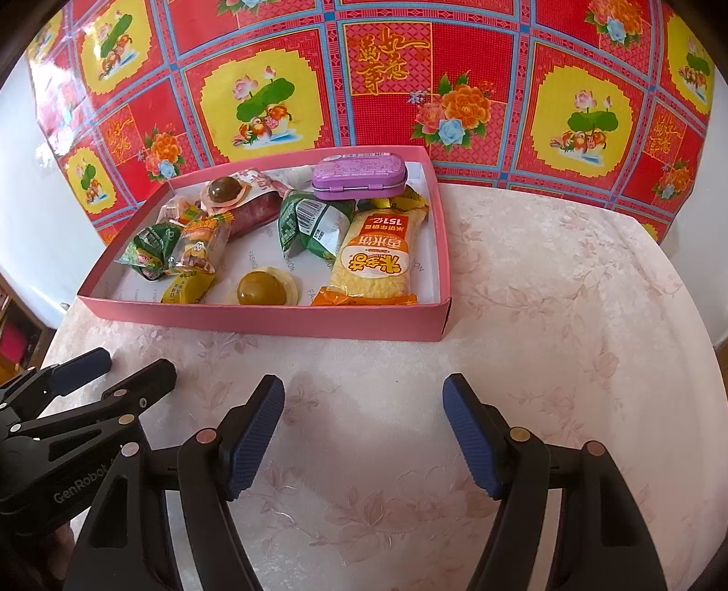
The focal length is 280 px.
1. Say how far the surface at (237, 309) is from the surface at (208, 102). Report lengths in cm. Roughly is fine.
approx 21 centimeters
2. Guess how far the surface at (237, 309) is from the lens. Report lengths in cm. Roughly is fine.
Its depth is about 12 centimeters.
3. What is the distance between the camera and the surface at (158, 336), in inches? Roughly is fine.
6 inches or so.
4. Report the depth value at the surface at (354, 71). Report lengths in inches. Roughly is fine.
It's roughly 7 inches from the lens.
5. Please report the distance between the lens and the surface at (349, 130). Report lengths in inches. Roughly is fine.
About 8 inches.
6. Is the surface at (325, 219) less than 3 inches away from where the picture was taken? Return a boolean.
false
